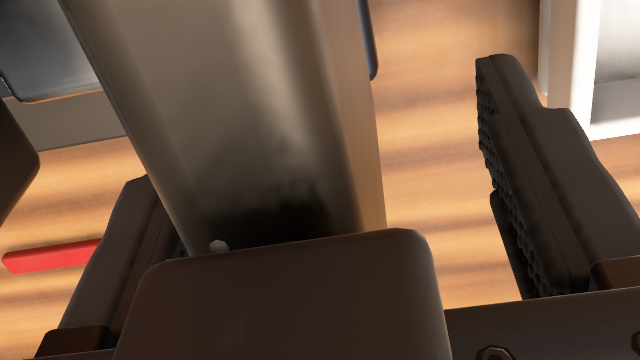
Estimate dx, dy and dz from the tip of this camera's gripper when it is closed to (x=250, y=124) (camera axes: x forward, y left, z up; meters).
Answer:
(-0.100, 0.014, -0.010)

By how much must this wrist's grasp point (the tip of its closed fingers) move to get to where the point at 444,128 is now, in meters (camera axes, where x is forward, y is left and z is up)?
(0.166, -0.066, 0.015)

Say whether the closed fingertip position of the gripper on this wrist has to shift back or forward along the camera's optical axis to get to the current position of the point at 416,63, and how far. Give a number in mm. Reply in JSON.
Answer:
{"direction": "forward", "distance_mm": 140}

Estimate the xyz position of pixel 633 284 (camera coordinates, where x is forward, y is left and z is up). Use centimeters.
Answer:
(7.9, -4.5, -1.5)

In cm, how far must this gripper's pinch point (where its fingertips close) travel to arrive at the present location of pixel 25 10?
10.9

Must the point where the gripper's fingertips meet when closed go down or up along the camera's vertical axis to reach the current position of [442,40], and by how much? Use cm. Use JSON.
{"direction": "up", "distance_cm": 5.8}

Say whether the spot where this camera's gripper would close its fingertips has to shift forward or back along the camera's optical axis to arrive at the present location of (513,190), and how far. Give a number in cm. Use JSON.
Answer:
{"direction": "back", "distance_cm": 5.2}

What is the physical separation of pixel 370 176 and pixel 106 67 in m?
0.06

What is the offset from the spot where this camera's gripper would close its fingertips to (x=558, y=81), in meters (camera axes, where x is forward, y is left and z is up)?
(0.098, -0.103, 0.030)

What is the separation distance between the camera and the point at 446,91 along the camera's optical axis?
12.11 inches

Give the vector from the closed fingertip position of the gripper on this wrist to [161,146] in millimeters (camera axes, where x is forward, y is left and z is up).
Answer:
(-98, 24, -12)

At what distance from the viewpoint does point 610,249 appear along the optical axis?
0.283 ft

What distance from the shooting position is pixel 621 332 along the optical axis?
0.214 feet

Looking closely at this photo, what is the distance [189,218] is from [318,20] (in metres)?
0.03

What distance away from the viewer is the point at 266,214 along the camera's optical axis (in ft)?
0.21

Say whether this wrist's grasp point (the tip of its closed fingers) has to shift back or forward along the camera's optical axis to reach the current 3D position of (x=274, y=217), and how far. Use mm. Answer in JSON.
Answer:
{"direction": "back", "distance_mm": 92}

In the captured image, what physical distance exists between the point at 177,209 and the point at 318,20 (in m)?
0.03

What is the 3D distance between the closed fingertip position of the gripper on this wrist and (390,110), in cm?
16.4

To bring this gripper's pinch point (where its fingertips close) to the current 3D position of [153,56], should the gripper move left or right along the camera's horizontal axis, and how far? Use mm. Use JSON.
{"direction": "left", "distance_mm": 23}

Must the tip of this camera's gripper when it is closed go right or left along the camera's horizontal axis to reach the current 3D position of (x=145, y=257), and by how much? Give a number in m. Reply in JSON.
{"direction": "left", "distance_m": 0.042}
